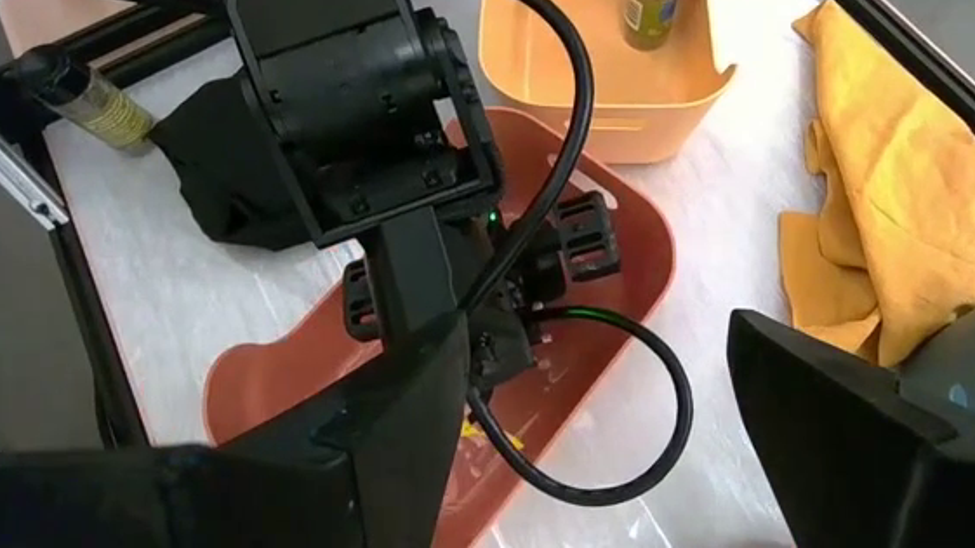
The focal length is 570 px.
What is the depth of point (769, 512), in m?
0.402
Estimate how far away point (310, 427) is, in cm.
6.3
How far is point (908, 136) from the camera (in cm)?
45.9
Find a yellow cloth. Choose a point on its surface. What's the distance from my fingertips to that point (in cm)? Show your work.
Where the fingertips would meet: at (605, 332), depth: about 10.9 cm
Yellow cloth: at (916, 242), depth: about 41.8 cm
Forward = object depth - fingertip depth = 41.8 - 10.9 = 30.9 cm
Right of the fingertips: about 26.3 cm
Down from the fingertips: about -1.3 cm
Distance = sqrt(forward^2 + right^2 + down^2) = sqrt(30.9^2 + 26.3^2 + (-1.3)^2) = 40.6 cm
